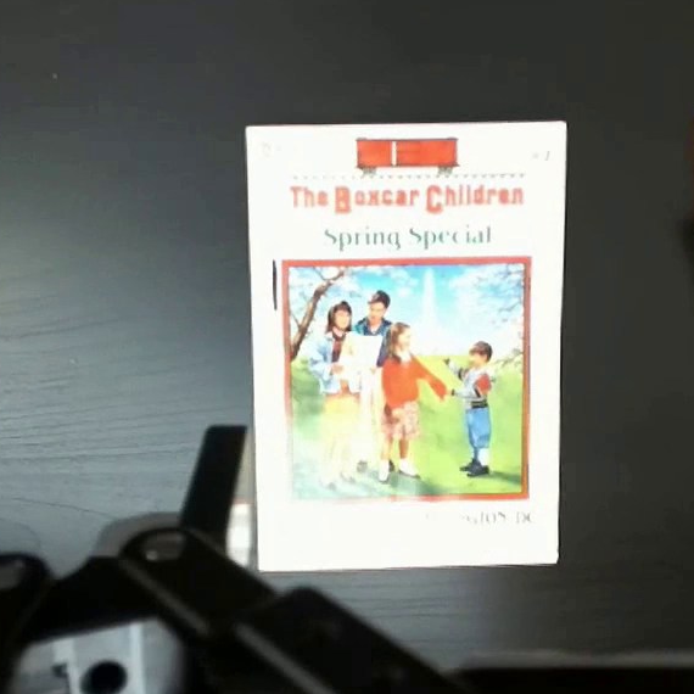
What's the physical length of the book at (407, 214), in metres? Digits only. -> 0.198
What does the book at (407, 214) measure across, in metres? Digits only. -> 0.137
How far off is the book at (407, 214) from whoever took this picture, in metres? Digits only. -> 0.390
